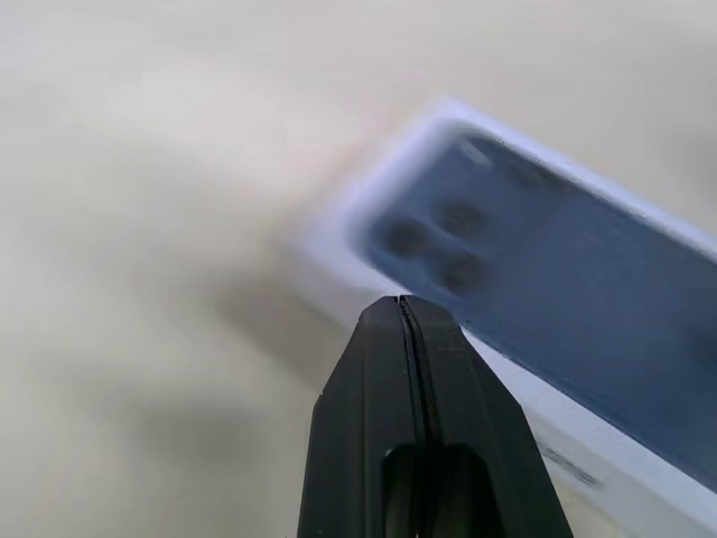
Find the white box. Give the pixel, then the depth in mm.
x=626, y=482, 98 mm
